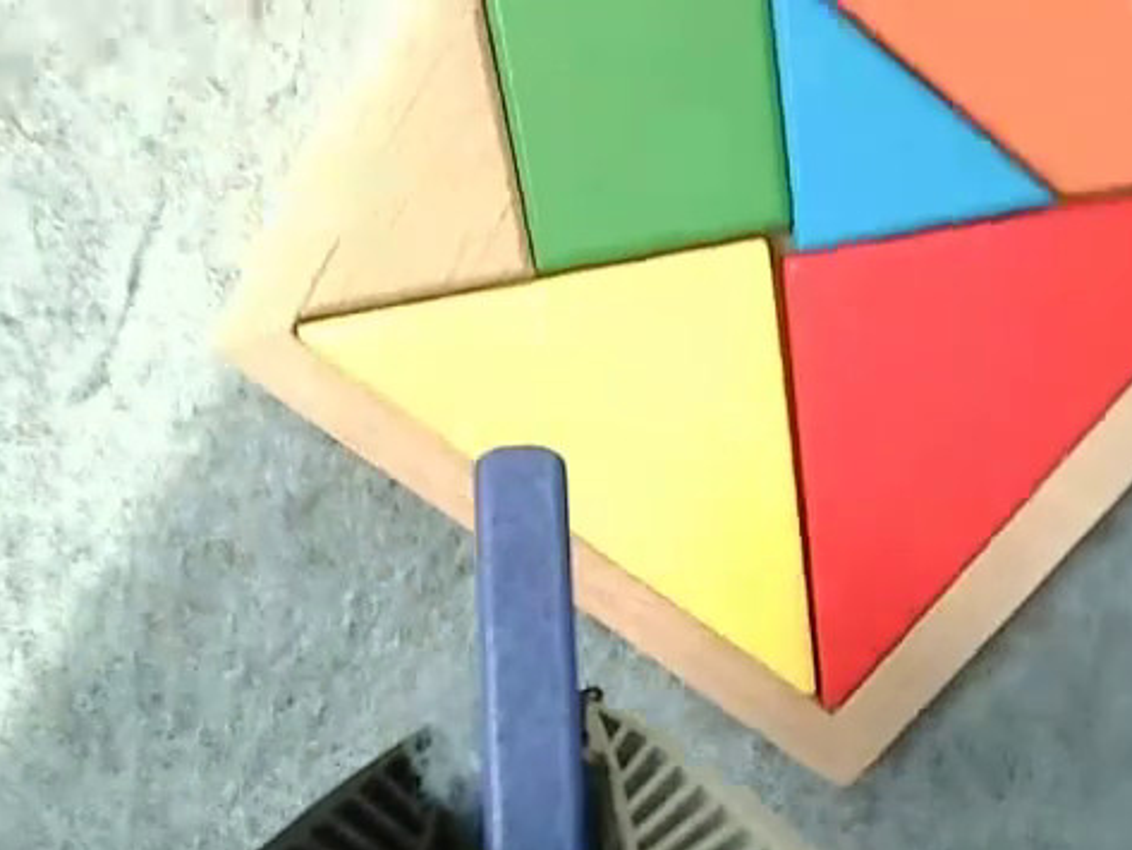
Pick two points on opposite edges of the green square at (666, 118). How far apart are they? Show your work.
True size ≈ 3.5 cm
Edges: (510, 137), (778, 105)
Apparent size = √((778 - 510)² + (137 - 105)²) = 270 px
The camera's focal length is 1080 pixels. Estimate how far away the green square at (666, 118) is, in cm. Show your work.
Distance = focal length · true size / apparent size = 1080 · 3.5 / 270 = 14.0 cm
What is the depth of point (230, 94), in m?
0.15
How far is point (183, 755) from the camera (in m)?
0.20
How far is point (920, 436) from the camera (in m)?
0.15
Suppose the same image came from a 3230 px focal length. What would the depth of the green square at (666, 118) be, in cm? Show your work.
Distance = focal length · true size / apparent size = 3230 · 3.5 / 270 = 41.9 cm
